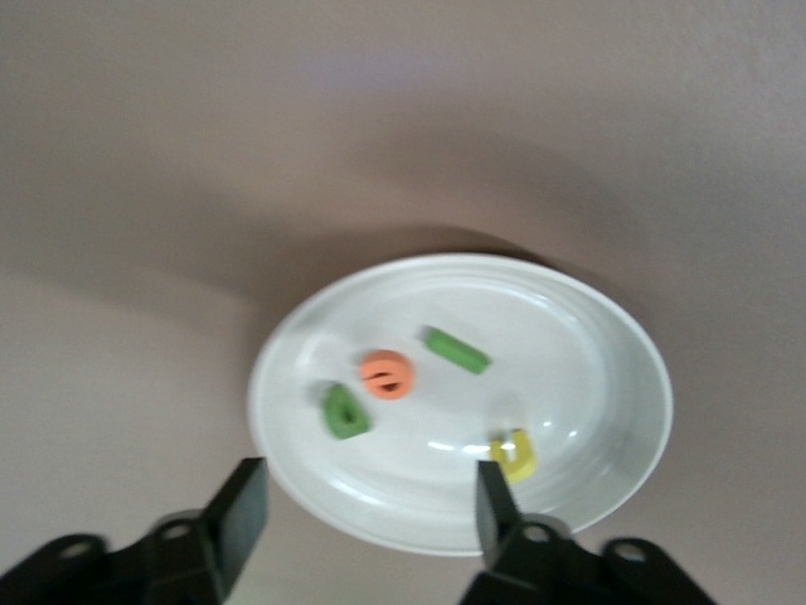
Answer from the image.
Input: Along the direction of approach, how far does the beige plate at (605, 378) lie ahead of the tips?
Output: 0.074 m in the pointing direction.
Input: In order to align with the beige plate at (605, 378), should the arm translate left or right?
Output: I'm going with right.
